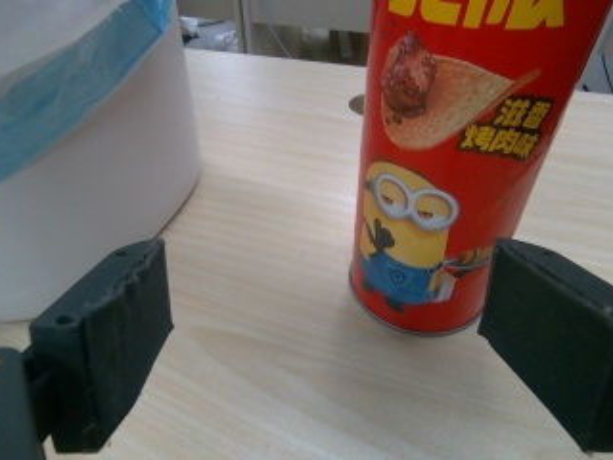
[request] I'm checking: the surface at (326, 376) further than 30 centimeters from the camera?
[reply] no
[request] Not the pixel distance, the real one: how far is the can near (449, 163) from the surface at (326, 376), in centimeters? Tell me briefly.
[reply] Going straight from the can near (449, 163) to the surface at (326, 376) covers 10.2 centimeters.
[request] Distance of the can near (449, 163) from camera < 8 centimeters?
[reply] no
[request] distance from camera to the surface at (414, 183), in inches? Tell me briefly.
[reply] From the lens, the surface at (414, 183) is about 5.7 inches away.
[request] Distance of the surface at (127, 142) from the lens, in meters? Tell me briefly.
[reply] The camera sees the surface at (127, 142) at a depth of 0.196 meters.
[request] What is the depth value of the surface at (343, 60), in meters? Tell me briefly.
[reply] The camera is separated from the surface at (343, 60) by 1.928 meters.
